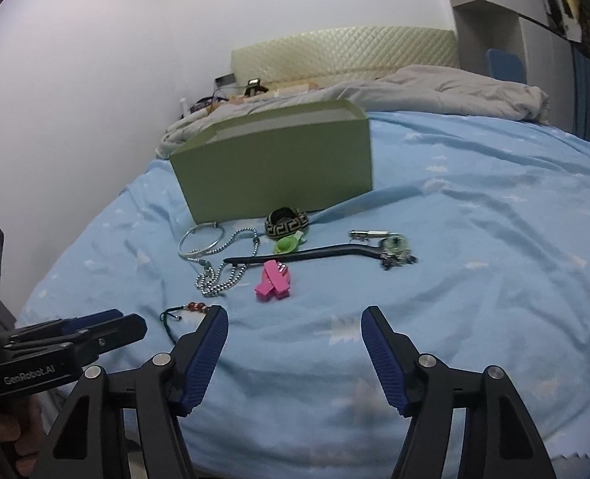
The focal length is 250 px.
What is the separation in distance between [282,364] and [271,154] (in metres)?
0.213

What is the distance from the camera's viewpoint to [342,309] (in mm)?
169

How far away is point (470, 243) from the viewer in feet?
0.657

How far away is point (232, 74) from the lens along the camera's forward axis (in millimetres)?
1654

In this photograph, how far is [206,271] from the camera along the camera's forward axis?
0.250 meters

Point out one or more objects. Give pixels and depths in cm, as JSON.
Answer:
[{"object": "pink clip", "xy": [273, 284], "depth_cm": 19.5}]

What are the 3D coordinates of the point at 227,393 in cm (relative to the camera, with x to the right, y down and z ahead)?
(-4.4, 10.2, 14.0)

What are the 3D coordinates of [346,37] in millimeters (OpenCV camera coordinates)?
(369, -1438, 1345)

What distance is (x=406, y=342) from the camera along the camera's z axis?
0.284 feet

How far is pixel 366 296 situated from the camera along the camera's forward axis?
17.8 centimetres

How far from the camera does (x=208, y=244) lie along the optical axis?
28.9cm

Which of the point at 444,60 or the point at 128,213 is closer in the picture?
the point at 128,213

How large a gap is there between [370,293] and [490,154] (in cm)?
41.1

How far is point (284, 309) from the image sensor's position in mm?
183

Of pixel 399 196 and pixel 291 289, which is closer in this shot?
pixel 291 289

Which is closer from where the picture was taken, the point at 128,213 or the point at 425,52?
the point at 128,213

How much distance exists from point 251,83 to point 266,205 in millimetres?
1584

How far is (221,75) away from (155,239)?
1912mm
